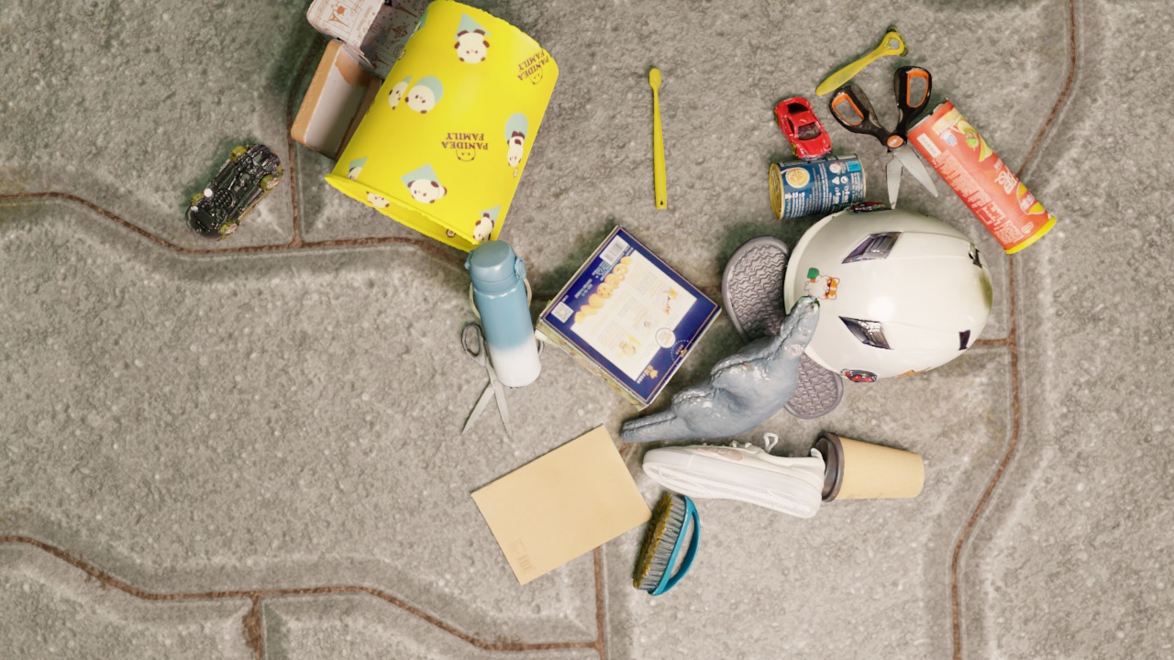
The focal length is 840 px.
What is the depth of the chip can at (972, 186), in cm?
110.7
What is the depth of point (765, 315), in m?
1.086
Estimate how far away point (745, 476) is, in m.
1.067
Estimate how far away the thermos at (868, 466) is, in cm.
112.2
